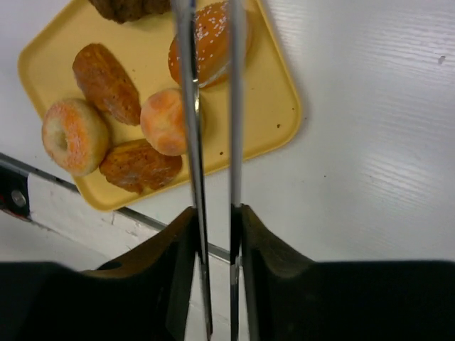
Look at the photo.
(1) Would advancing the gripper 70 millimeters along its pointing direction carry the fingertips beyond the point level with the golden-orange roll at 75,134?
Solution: nope
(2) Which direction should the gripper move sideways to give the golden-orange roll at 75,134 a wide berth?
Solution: right
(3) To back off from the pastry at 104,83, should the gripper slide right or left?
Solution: right
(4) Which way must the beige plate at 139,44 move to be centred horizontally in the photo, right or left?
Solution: right
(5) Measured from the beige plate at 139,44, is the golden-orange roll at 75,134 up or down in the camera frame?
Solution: down
